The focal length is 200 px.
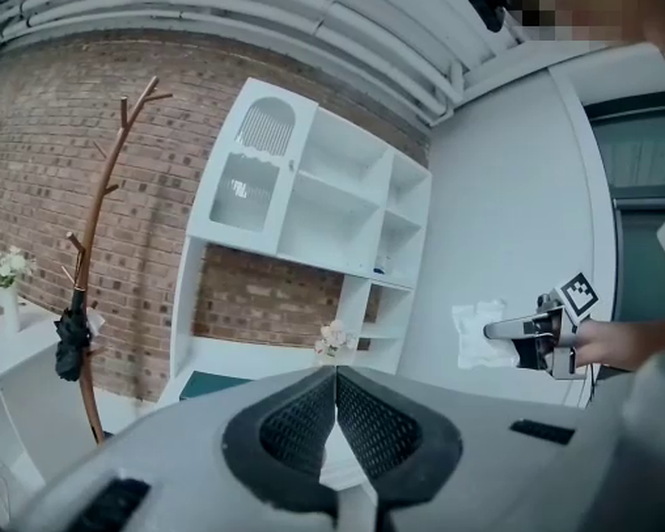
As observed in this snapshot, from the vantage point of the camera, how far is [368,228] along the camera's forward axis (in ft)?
2.920

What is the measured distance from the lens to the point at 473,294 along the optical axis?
97.9 centimetres

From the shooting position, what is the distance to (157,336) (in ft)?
2.391

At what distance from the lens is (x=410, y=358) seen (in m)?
1.236

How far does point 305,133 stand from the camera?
66.9cm

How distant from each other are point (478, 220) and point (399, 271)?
60.1 cm

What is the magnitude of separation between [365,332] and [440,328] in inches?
22.05

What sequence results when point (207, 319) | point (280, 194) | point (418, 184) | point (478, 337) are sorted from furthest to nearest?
point (418, 184), point (207, 319), point (280, 194), point (478, 337)

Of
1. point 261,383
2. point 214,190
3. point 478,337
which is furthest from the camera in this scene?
point 214,190

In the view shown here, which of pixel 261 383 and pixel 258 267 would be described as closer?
pixel 261 383

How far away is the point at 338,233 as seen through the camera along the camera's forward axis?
101.9cm

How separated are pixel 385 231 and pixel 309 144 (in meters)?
0.635

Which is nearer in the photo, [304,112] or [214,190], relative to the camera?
[214,190]

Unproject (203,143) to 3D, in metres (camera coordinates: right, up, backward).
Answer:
(-0.628, 0.604, -0.783)

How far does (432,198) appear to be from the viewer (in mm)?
1363

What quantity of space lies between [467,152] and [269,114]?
1315mm

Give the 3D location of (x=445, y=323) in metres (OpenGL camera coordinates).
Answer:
(0.690, -0.344, -1.085)

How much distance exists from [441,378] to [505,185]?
1199 mm

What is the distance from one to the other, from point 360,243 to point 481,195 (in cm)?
85.9

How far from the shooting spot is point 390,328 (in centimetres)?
101.5

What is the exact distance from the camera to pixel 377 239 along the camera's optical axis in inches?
33.31

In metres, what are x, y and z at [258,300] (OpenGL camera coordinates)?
(-0.366, -0.171, -0.937)

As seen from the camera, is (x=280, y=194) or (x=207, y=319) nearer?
(x=280, y=194)
